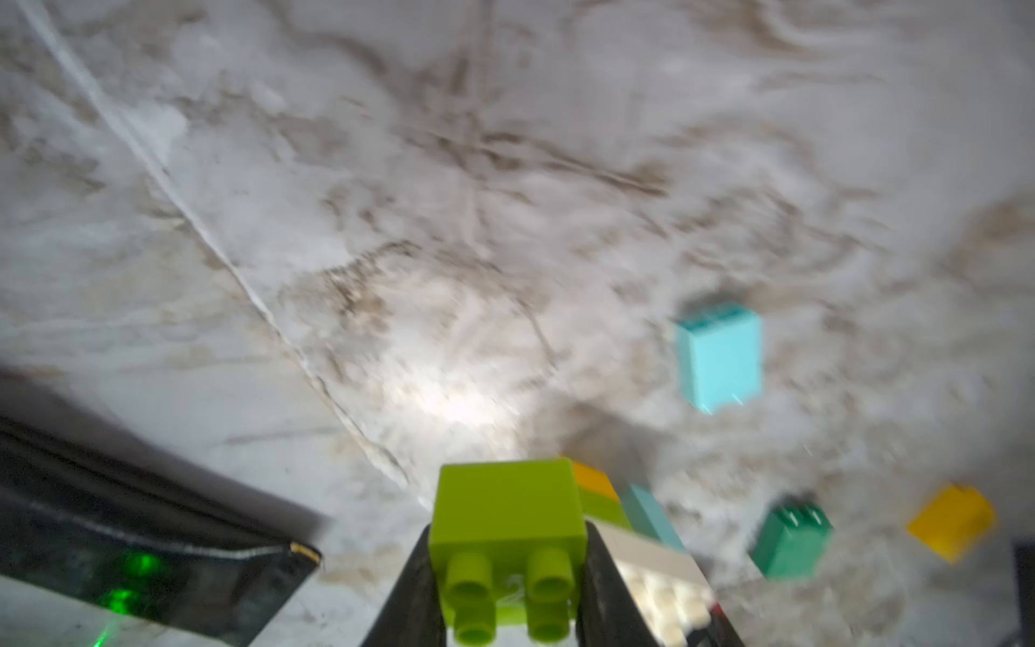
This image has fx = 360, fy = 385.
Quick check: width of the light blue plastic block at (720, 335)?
3.8 centimeters
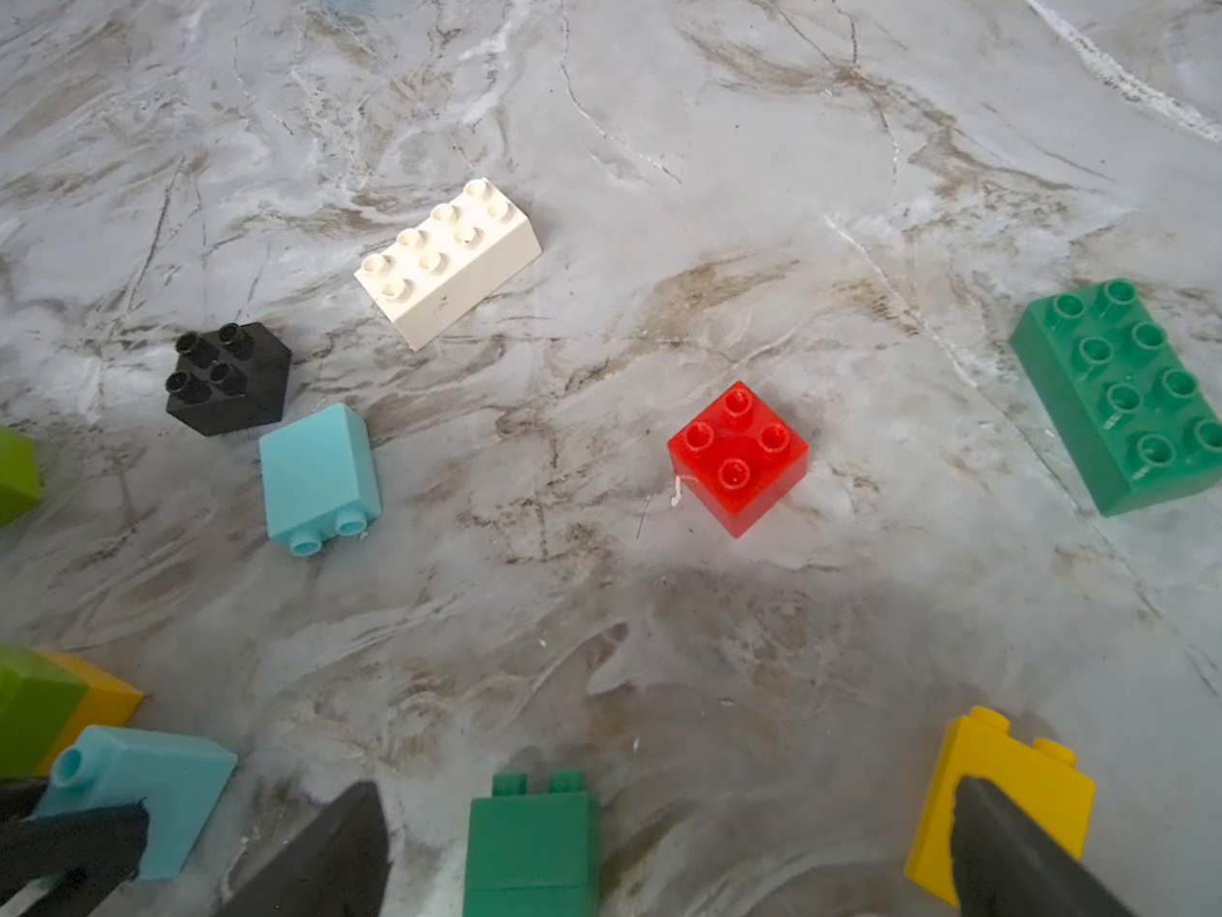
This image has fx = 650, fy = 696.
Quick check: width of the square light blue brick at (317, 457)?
3.6 centimeters
